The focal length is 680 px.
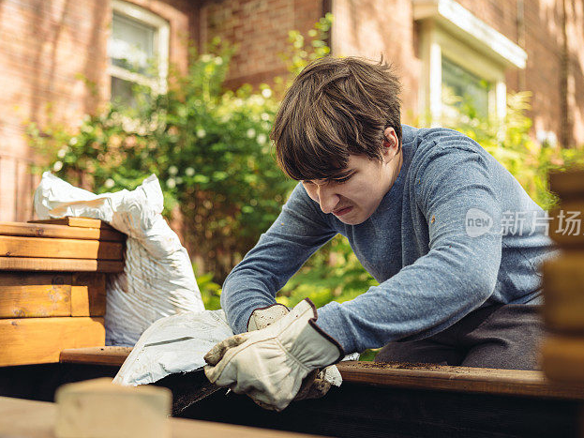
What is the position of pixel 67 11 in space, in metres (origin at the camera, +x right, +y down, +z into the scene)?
(-2.31, -2.13, 7.00)

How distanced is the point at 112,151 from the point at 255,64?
2.32m

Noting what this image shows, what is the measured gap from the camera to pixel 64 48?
698cm

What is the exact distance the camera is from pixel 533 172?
546cm

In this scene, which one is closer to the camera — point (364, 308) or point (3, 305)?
point (364, 308)

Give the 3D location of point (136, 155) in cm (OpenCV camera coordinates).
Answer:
(-149, -61, 651)

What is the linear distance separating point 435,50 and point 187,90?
360cm

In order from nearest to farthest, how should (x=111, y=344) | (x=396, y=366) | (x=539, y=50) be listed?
(x=396, y=366), (x=111, y=344), (x=539, y=50)

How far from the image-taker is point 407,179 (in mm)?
2009

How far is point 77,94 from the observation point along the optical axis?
703 centimetres

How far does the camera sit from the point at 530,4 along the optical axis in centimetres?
1147

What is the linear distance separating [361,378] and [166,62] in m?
6.28

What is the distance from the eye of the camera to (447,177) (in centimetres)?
174

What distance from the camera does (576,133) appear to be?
12.8 metres

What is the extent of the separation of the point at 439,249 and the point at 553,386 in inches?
14.8

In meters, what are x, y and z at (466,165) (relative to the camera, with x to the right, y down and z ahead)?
(0.45, -0.14, 1.76)

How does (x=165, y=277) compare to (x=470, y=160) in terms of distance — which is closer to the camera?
(x=470, y=160)

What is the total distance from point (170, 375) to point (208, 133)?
15.5ft

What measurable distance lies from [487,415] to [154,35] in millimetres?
7550

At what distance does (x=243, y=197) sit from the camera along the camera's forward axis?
6537 millimetres

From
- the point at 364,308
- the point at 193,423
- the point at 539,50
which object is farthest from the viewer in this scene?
the point at 539,50

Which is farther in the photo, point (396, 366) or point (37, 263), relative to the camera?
point (37, 263)

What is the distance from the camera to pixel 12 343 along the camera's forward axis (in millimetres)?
2272
